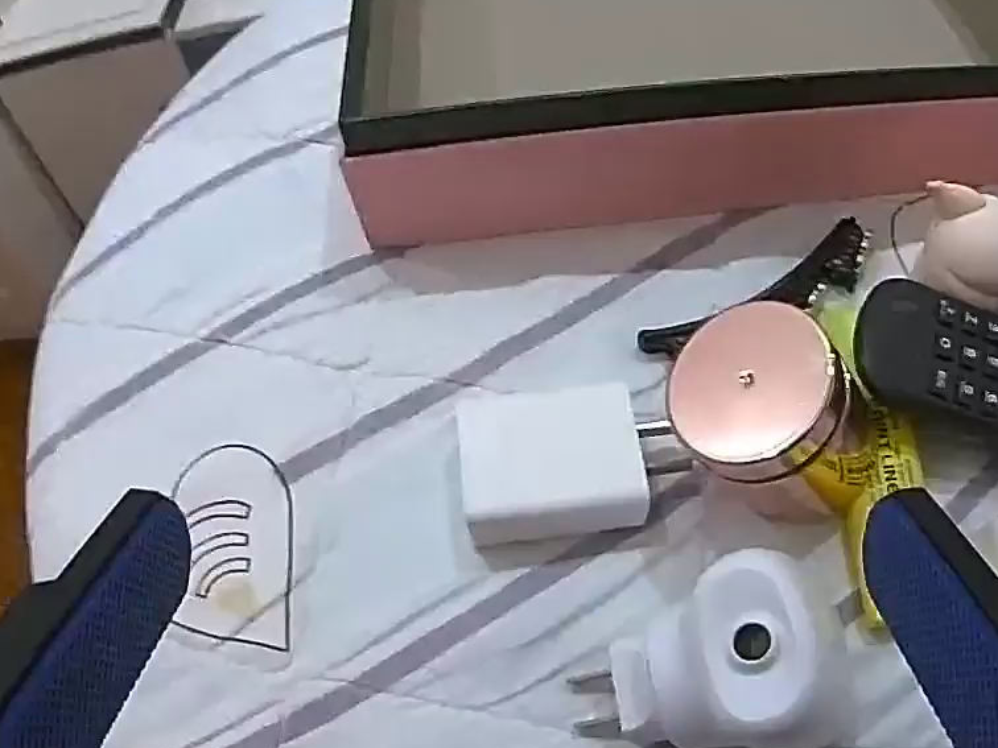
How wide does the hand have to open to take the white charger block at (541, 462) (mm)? The white charger block at (541, 462): about 49 mm.
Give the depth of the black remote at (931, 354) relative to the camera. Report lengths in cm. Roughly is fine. Looks like 22 cm.
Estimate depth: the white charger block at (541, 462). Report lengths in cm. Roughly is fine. The white charger block at (541, 462) sits about 21 cm away.
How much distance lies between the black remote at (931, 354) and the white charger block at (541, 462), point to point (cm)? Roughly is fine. My estimate is 12 cm.
